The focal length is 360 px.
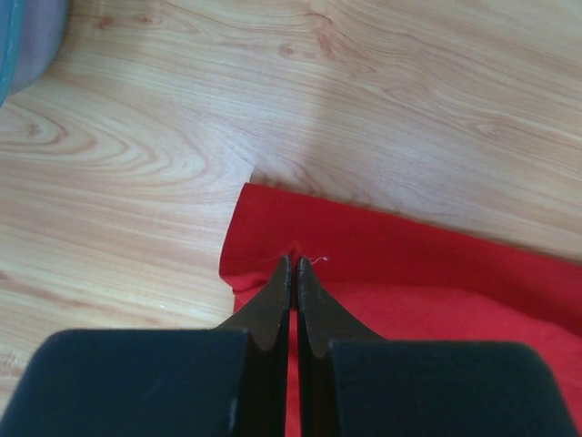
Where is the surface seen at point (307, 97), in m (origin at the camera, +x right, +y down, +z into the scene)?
(0.006, -0.067, 0.194)

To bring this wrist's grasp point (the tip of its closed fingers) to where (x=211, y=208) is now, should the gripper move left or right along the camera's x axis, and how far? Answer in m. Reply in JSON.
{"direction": "left", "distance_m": 0.052}

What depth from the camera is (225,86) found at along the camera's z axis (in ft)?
0.633

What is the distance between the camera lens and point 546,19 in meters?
0.174

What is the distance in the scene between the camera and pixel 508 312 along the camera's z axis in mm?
231

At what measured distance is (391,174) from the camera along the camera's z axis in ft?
0.682

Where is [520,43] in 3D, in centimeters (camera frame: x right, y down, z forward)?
(11.3, -9.0, 17.8)

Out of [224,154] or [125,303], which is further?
[125,303]

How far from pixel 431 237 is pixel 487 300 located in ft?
0.196

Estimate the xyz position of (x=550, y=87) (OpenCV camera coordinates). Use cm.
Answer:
(13.4, -7.0, 18.5)

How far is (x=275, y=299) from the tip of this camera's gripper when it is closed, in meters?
0.050

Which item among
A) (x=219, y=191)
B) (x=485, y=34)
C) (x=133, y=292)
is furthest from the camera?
(x=133, y=292)

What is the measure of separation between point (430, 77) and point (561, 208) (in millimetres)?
114

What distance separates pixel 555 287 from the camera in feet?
0.734

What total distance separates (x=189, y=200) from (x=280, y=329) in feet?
0.521

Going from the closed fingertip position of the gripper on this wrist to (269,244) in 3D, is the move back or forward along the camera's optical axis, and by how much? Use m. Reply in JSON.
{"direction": "forward", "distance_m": 0.077}

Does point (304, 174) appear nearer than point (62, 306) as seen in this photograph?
Yes

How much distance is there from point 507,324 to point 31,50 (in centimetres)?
30.9

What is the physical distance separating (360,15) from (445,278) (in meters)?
0.163

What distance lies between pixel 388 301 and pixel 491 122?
12.6cm

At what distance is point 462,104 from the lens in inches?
7.51

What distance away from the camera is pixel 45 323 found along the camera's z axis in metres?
0.265

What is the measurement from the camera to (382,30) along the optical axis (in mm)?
179

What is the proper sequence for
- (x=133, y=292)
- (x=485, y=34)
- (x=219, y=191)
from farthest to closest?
(x=133, y=292) → (x=219, y=191) → (x=485, y=34)

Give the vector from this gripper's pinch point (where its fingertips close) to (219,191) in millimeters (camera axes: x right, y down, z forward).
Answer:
(-46, -38, 68)

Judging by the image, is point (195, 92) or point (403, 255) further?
point (403, 255)

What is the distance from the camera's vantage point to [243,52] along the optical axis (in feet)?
0.610
